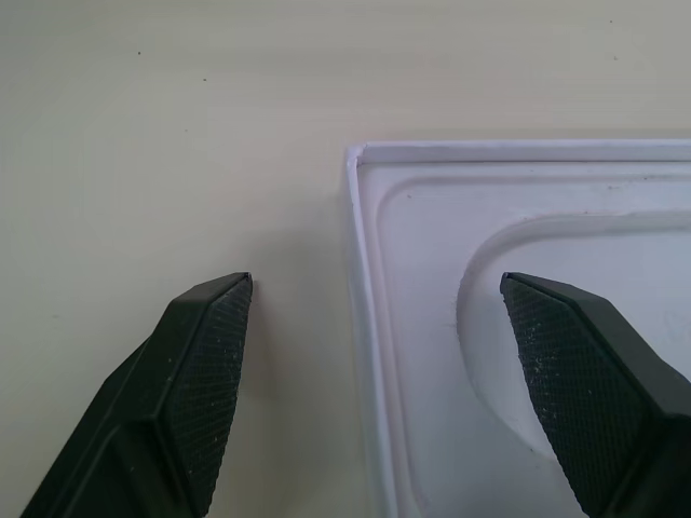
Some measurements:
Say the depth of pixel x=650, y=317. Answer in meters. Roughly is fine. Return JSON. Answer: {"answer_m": 0.11}
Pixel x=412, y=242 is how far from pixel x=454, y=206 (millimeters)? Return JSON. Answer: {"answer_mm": 17}
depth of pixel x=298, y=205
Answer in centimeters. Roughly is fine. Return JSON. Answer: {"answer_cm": 12}
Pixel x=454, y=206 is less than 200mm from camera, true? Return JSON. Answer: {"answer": true}
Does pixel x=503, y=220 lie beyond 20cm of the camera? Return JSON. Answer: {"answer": false}
